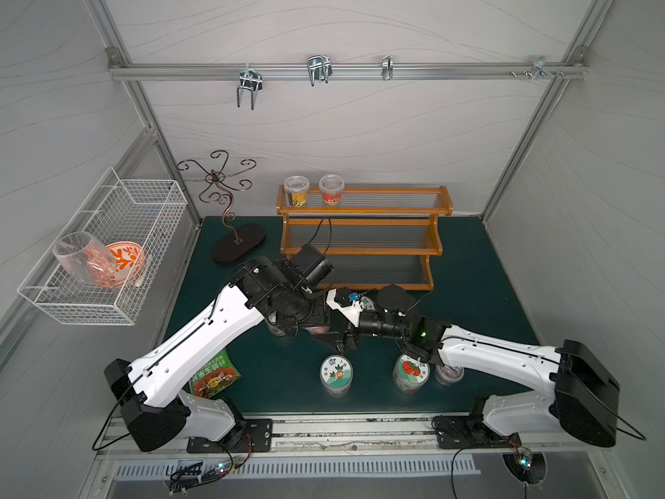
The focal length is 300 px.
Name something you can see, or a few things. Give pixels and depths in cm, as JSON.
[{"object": "small clear yellow seed container", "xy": [296, 187], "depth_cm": 82.4}, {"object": "small clear red seed container", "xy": [332, 186], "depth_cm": 83.5}, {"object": "jar with carrot lid", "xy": [336, 370], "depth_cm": 77.4}, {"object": "black metal jewelry stand", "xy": [226, 249], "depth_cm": 113.0}]
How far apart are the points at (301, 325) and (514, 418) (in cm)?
43.5
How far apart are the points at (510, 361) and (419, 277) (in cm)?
65.6
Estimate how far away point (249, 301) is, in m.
0.43
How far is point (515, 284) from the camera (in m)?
1.10
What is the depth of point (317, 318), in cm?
59.3
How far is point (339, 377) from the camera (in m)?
0.76
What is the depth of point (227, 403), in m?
0.66
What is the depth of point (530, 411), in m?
0.53
